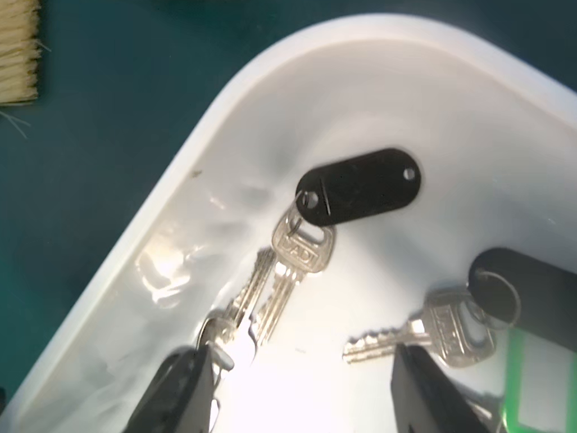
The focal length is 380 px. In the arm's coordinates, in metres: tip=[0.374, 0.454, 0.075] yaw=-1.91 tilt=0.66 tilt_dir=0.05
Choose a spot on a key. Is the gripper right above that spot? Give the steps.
Key: at (304, 254)
Going straight down, the gripper lands at: (346, 327)
Offset right in the image ≈ -0.016 m
Offset up in the image ≈ 0.026 m
Image right, in the arm's axes = (cos(yaw), sin(yaw)) = (cos(-1.91), sin(-1.91)) = (-0.333, -0.943)
Image up, in the arm's axes = (-sin(yaw), cos(yaw)) = (0.943, -0.333)
Move = offset right × image right + offset up × image up = -0.016 × (-0.333, -0.943) + 0.026 × (0.943, -0.333) = (0.030, 0.006) m
Target = tip + move = (0.374, 0.454) + (0.030, 0.006) = (0.404, 0.460) m
Distance to move = √(0.030² + 0.006²) = 0.031 m
Lined up (within 0.02 m)? 0.031 ≥ 0.02, so no
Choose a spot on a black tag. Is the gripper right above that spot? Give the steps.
Black tag: at (570, 310)
Going straight down, the gripper lands at: (346, 327)
Offset right in the image ≈ 0.072 m
Offset up in the image ≈ 0.013 m
Image right, in the arm's axes = (cos(yaw), sin(yaw)) = (cos(-1.91), sin(-1.91)) = (-0.333, -0.943)
Image up, in the arm's axes = (-sin(yaw), cos(yaw)) = (0.943, -0.333)
Move = offset right × image right + offset up × image up = 0.072 × (-0.333, -0.943) + 0.013 × (0.943, -0.333) = (-0.012, -0.072) m
Target = tip + move = (0.374, 0.454) + (-0.012, -0.072) = (0.362, 0.382) m
Distance to move = √((-0.012)² + (-0.072)²) = 0.073 m
Lined up (within 0.02 m)? 0.073 ≥ 0.02, so no
